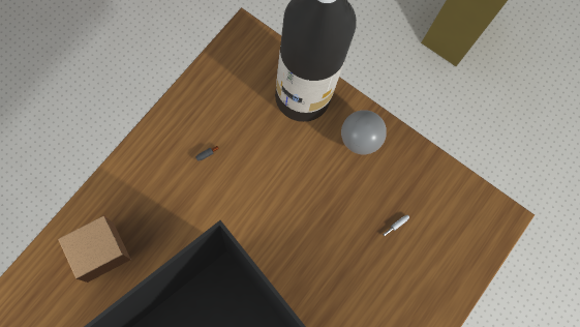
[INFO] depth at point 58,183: 1.78 m.
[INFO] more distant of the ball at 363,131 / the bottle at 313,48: The ball.
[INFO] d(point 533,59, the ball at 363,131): 1.38 m.
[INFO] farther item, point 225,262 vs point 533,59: Point 533,59.
